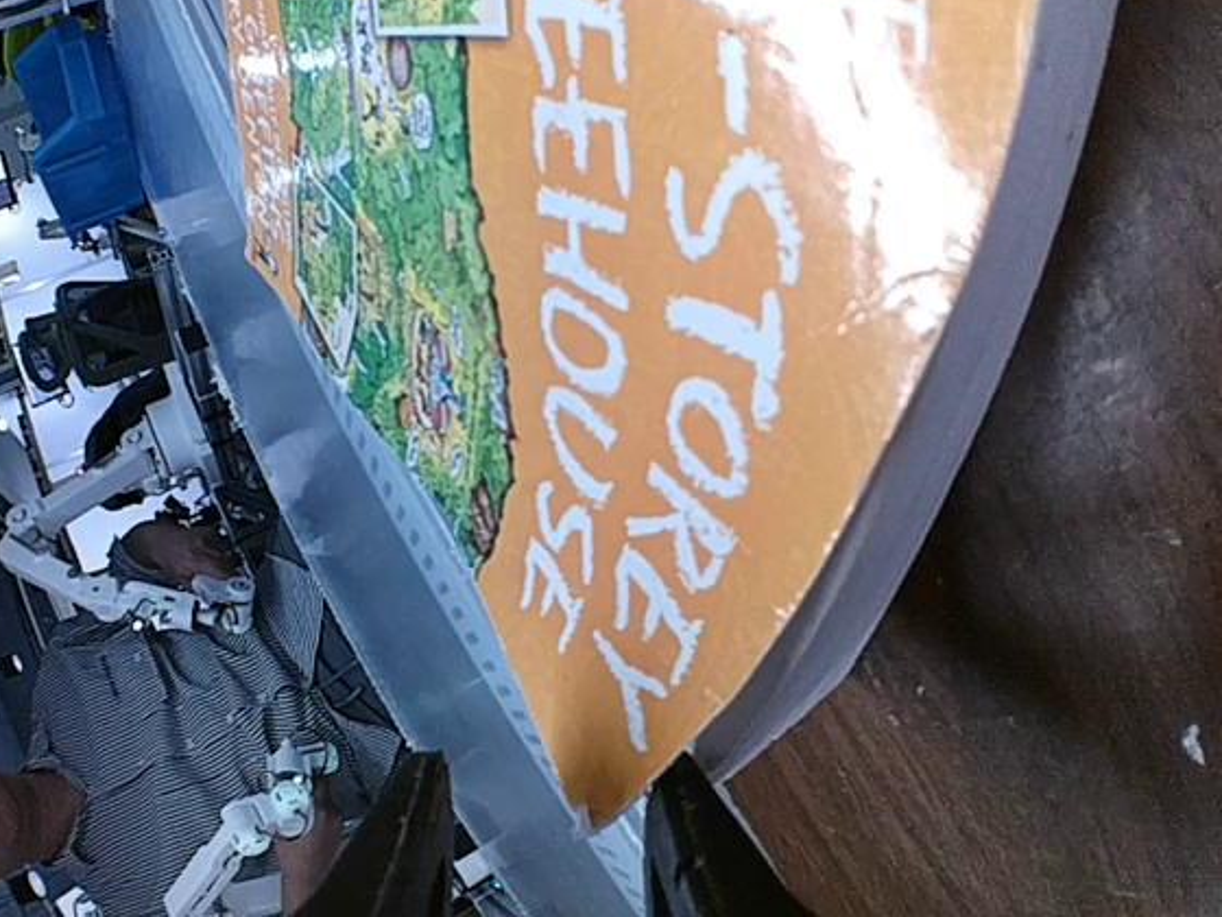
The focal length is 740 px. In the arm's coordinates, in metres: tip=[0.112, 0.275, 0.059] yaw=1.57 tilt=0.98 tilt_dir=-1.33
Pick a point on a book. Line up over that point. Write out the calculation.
Book: at (699, 304)
Where the gripper would land: (571, 769)
Gap right in the picture: about -0.004 m
Gap up in the picture: about 0.064 m
Picture right, in the arm's axes = (cos(yaw), sin(yaw)) = (cos(1.57), sin(1.57)) = (0.001, 1.000)
Picture up, in the arm's axes = (-sin(yaw), cos(yaw)) = (-1.000, 0.001)
Move = gap right * picture right + gap up * picture up = -0.004 * (0.001, 1.000) + 0.064 * (-1.000, 0.001) = (-0.064, -0.004) m
New position = tip + move = (0.112, 0.275) + (-0.064, -0.004) = (0.048, 0.271) m
Distance to move = sqrt((-0.064)^2 + (-0.004)^2) = 0.064 m
Already lined up (within 0.02 m)? 0.064 >= 0.02, so no
